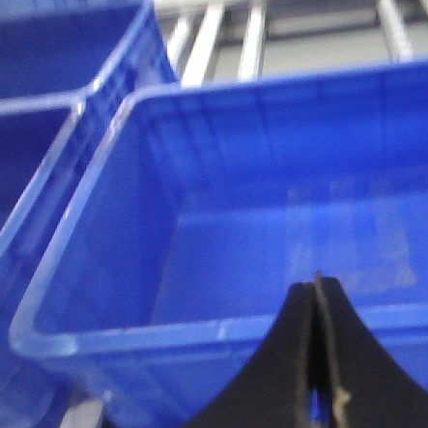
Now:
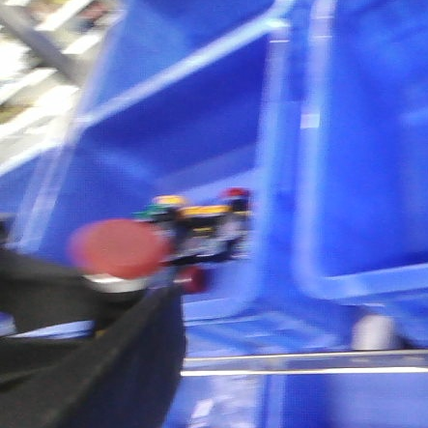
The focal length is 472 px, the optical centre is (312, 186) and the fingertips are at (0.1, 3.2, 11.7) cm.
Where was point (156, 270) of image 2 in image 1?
out of view
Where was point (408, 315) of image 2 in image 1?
[120, 391]
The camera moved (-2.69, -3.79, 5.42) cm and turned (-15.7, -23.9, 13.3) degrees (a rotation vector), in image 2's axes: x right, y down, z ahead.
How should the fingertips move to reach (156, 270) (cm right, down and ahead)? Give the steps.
Same point in image 1: out of view, so can't triangulate
Estimated depth ≈ 21.4 cm
Right of the camera = (x - centre x) × depth / focal length = (156 - 312) × 21.4 / 472 = -7.1 cm
Down from the camera = (y - centre y) × depth / focal length = (270 - 186) × 21.4 / 472 = 3.8 cm
From the fingertips = (right, down, depth) - fingertips = (-7.1, 3.8, 21.4) - (0.1, 3.2, 11.7) = (-7.2, 0.6, 9.7) cm
Between the fingers? no
